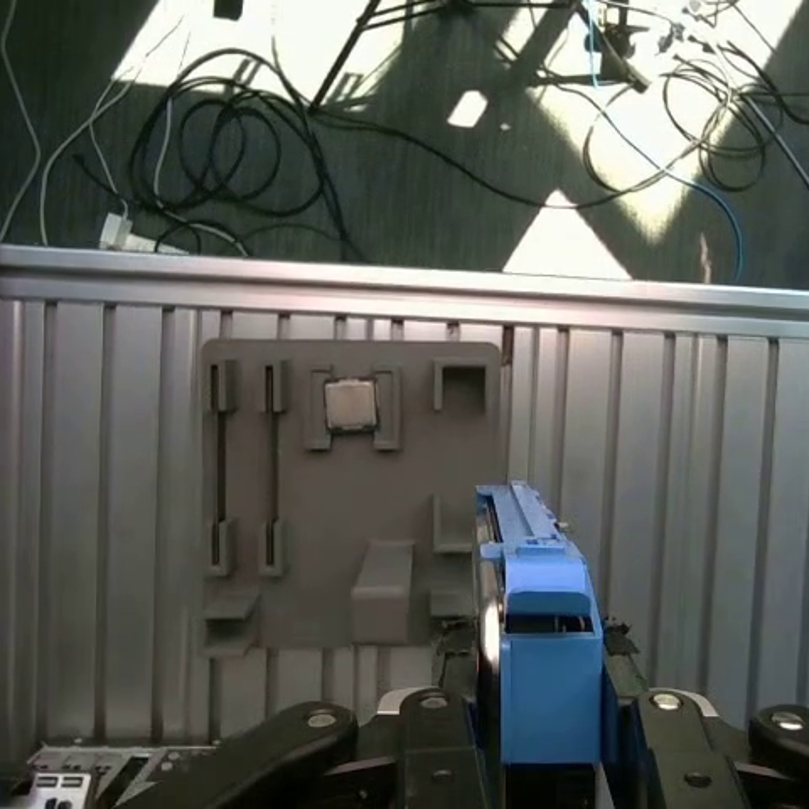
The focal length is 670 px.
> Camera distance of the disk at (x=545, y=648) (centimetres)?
13.3
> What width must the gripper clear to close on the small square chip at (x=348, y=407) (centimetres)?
3.4
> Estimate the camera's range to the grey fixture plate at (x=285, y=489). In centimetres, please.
46.3
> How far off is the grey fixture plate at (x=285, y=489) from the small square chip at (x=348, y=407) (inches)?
2.9
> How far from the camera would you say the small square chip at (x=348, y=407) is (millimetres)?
453
